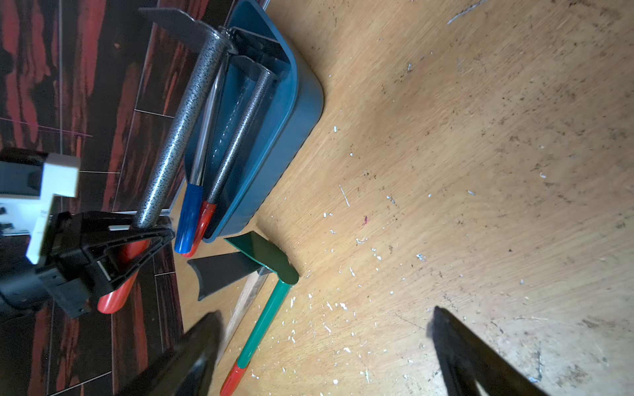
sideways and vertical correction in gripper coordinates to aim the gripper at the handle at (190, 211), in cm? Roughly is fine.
To line the gripper up with the handle at (190, 211) in its own frame, it should move 22cm to the left and 10cm down.
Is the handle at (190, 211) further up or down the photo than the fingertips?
The handle at (190, 211) is further up in the photo.
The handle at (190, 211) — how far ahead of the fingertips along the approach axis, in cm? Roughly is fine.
Projected onto the approach axis, the distance from the fingertips to the handle at (190, 211) comes to 26cm.
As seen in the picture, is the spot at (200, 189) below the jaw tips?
No.
